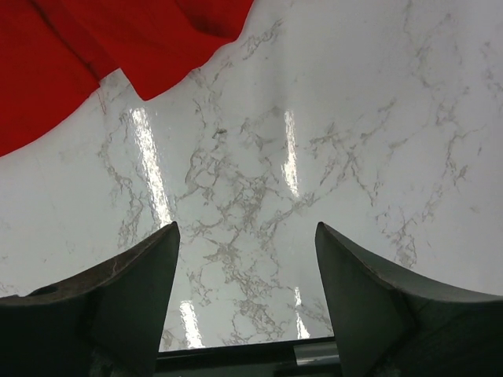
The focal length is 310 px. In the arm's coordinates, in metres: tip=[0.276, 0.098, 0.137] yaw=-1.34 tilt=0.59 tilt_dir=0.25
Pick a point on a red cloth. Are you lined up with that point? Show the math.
Red cloth: pixel (61, 45)
Going straight down, the gripper lands at: (249, 173)
Error right in the picture ≈ -0.140 m
Error up in the picture ≈ 0.104 m
Picture right, in the arm's axes = (cos(yaw), sin(yaw)) = (cos(-1.34), sin(-1.34)) = (0.229, -0.973)
Picture up, in the arm's axes = (-sin(yaw), cos(yaw)) = (0.973, 0.229)
Move = error right × picture right + error up × picture up = -0.140 × (0.229, -0.973) + 0.104 × (0.973, 0.229) = (0.069, 0.160) m
Goal = tip + move = (0.276, 0.098) + (0.069, 0.160) = (0.345, 0.258) m
Length of the move = √(0.069² + 0.160²) = 0.174 m
Lined up (within 0.02 m)? 0.174 ≥ 0.02, so no
